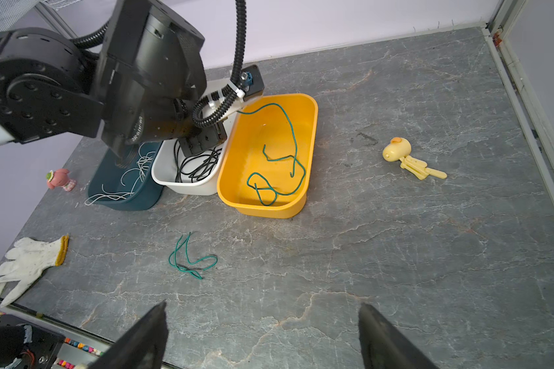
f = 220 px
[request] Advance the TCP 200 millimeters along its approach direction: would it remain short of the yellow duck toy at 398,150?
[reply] yes
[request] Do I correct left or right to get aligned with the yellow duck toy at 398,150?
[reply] right
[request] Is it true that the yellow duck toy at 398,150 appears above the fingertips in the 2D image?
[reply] yes
